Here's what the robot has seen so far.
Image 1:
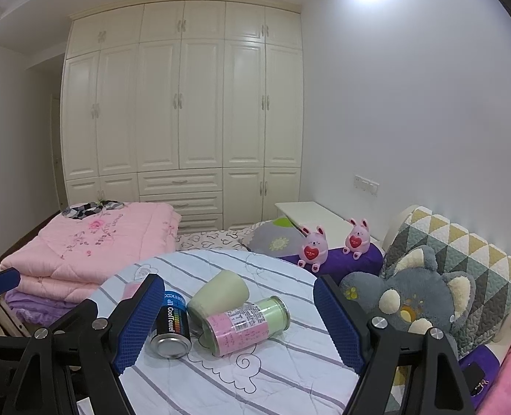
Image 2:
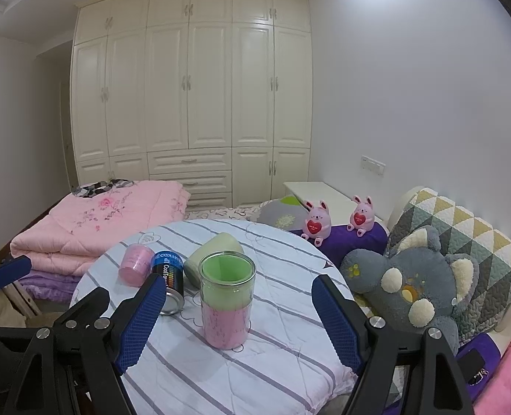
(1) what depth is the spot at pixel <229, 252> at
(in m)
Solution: 0.274
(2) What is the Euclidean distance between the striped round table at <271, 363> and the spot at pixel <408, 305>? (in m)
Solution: 0.562
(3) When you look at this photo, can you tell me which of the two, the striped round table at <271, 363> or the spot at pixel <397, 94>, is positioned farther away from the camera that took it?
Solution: spot at pixel <397, 94>
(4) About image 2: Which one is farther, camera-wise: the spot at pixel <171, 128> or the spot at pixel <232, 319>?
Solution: spot at pixel <171, 128>
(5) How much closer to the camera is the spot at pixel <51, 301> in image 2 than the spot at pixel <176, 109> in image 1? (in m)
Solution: 0.983
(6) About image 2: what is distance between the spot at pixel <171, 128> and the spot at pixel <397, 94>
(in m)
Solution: 1.698
